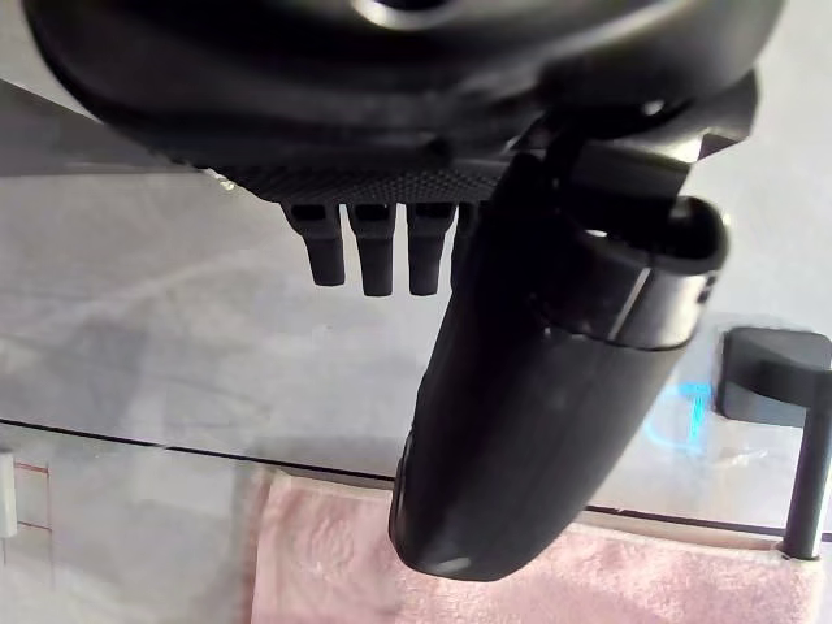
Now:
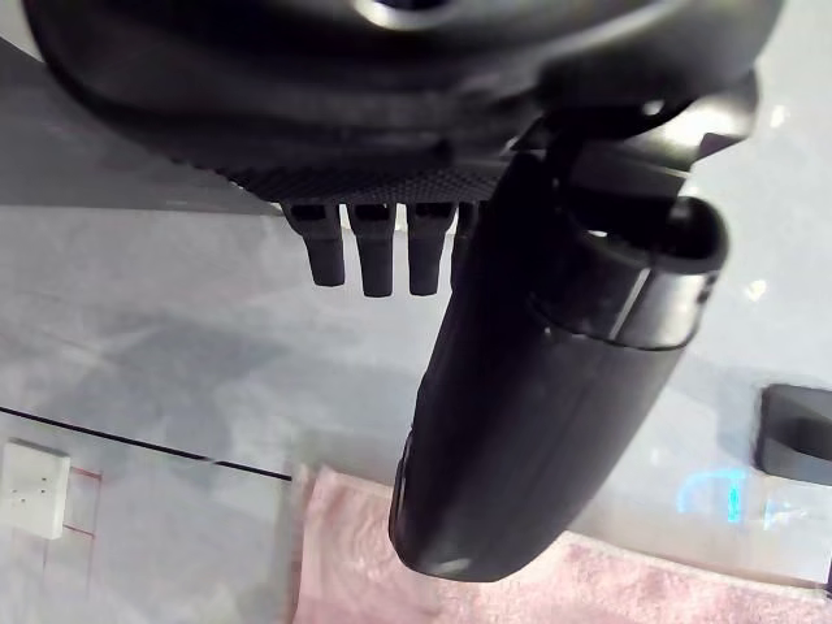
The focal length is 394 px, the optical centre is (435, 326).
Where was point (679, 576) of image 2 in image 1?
[635, 546]
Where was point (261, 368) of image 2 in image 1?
[204, 364]
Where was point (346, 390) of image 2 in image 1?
[297, 381]
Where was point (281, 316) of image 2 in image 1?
[217, 306]
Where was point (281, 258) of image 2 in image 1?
[208, 241]
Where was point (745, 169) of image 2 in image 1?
hidden
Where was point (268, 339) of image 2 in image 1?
[206, 332]
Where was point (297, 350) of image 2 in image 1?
[239, 342]
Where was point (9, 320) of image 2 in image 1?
out of view
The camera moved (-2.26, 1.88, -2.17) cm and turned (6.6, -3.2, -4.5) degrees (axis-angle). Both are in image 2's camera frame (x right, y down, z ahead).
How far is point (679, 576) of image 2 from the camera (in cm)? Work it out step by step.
In image 1: (635, 546)
Lens distortion: small
With the camera's turn undone = (635, 546) rotated by (-6.6, 3.2, 4.5) degrees = (659, 636)
Disparity in y = 636 − 576 = 60 px
Pixels from centre = 636 − 326 = 310 px
Depth = (focal length × move down − pixels from centre × move ahead) / disparity = (394 × 1.88 − 310 × (-2.17)) / 60 = (740.72 − (-672.7)) / 60 = 1413.42 / 60 = 23.6 cm
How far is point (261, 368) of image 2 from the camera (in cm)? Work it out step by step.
In image 1: (204, 364)
Lens distortion: small
With the camera's turn undone = (204, 364) rotated by (-6.6, 3.2, 4.5) degrees = (226, 391)
Disparity in x = 226 − 261 = -35 px
Pixels from centre = 226 − 435 = -209 px
Depth = (focal length × move right − pixels from centre × move ahead) / disparity = (394 × (-2.26) − (-209) × (-2.17)) / (-35) = (-890.44 − 453.53) / (-35) = -1343.97 / (-35) = 38.4 cm
